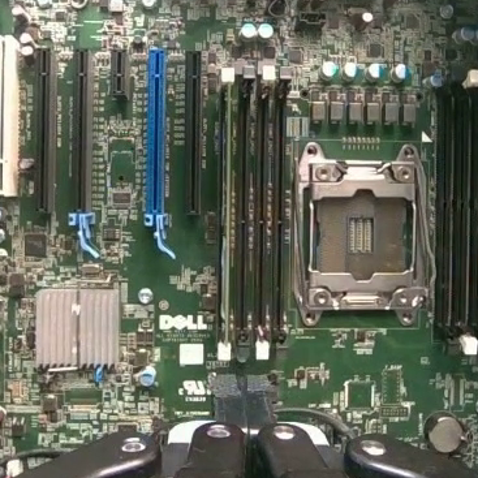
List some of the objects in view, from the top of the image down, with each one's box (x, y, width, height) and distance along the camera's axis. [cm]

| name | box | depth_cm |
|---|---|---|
| blue expansion slot | [145, 48, 31, 211] | 28.3 |
| silver CPU socket | [292, 142, 137, 184] | 29.5 |
| silver heatsink | [35, 288, 85, 82] | 28.3 |
| black cable | [275, 408, 82, 31] | 28.7 |

